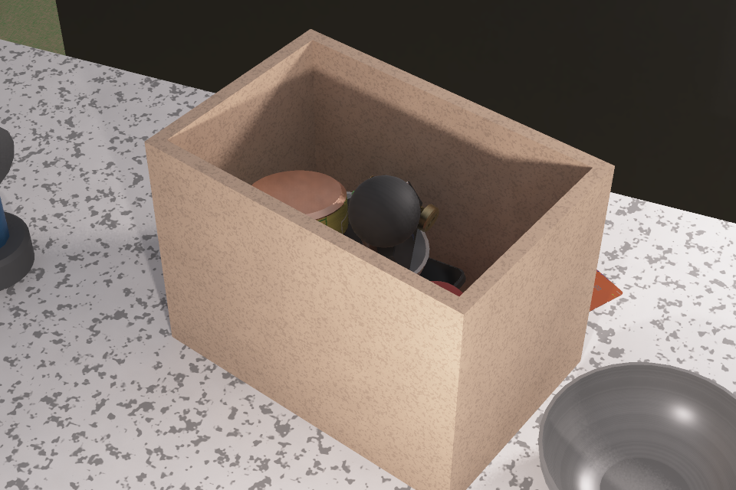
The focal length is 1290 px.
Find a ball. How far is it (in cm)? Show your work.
Location: (384, 211)
Edge pixels: (348, 211), (420, 211)
Span in the image = 420 − 348 = 72 px
True span ≈ 5.6 cm
Distance = focal length × true span / span in the image = 1290 × 5.6 / 72 = 100.3 cm
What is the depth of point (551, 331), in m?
1.027
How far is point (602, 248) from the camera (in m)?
1.233
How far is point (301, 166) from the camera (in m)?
1.174
